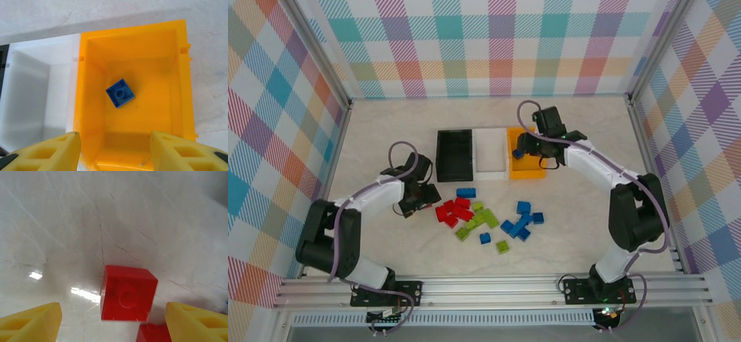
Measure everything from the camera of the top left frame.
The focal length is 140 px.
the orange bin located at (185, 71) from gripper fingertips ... 96mm
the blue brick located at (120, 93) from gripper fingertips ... 117mm
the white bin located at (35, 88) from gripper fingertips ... 196mm
